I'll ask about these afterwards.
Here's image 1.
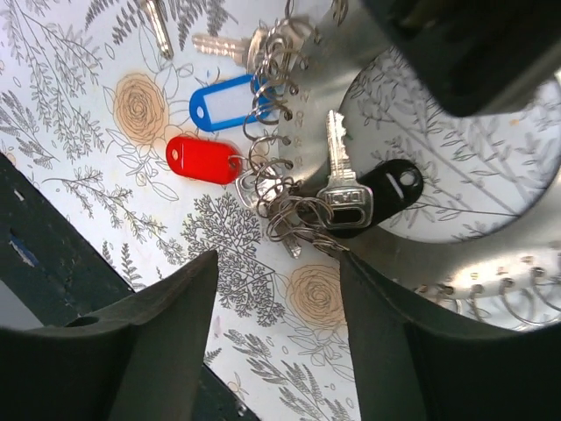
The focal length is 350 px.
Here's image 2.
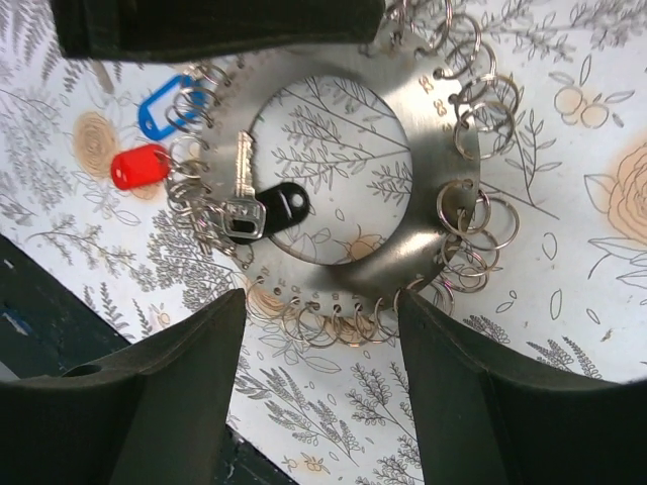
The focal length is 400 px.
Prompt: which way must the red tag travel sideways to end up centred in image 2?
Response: Right

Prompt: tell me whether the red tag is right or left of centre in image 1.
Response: Left

